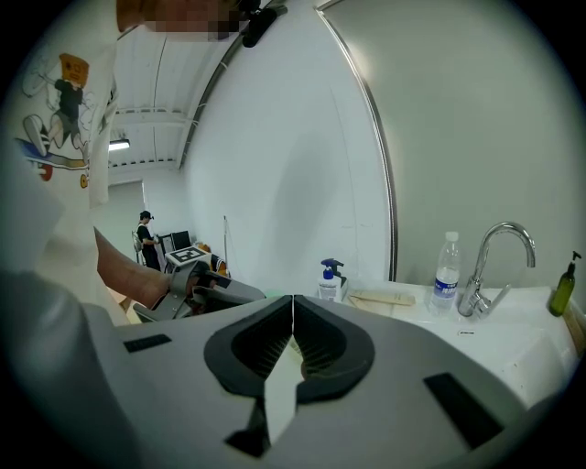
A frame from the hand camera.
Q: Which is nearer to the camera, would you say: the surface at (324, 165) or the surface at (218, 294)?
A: the surface at (218, 294)
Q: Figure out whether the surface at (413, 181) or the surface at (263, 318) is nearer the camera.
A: the surface at (263, 318)
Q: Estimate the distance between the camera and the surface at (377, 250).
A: 0.407 m
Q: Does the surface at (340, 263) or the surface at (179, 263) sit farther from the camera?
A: the surface at (340, 263)
